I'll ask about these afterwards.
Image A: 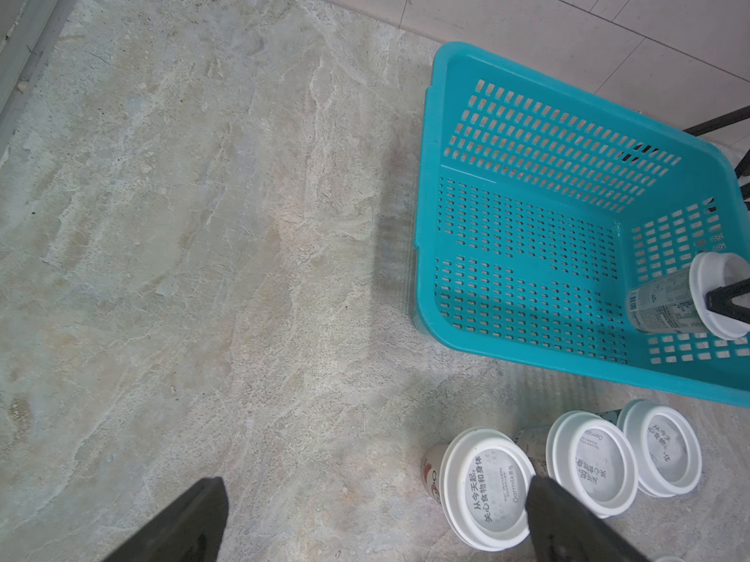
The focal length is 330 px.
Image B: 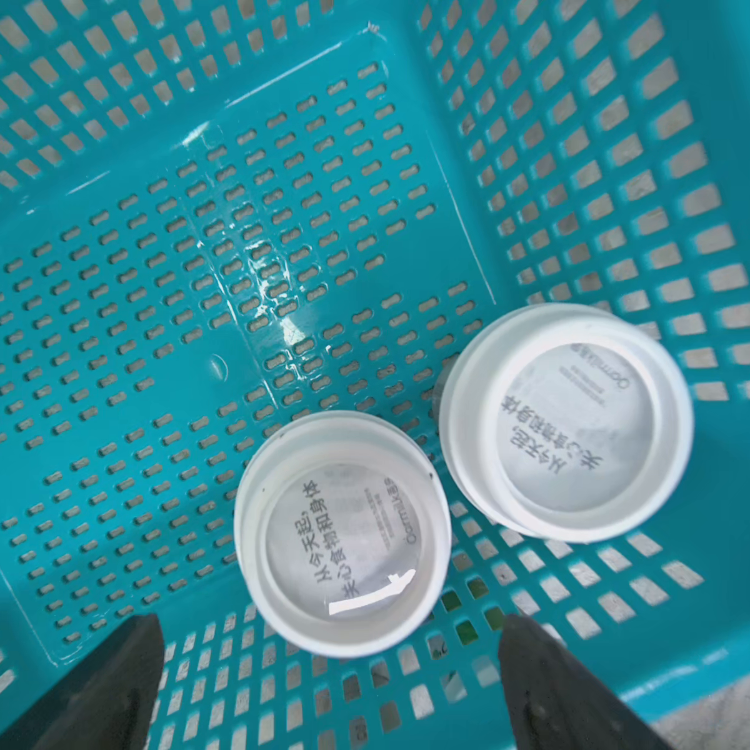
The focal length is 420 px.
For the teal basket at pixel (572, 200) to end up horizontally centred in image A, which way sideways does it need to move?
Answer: Left
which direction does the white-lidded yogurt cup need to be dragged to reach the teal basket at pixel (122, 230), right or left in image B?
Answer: Left
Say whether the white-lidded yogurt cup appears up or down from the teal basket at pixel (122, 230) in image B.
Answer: Down
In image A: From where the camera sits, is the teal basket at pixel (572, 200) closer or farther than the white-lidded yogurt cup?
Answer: Farther
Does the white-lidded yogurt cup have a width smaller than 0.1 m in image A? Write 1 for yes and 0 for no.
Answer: 1
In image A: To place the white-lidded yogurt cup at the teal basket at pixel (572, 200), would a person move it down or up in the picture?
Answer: Up
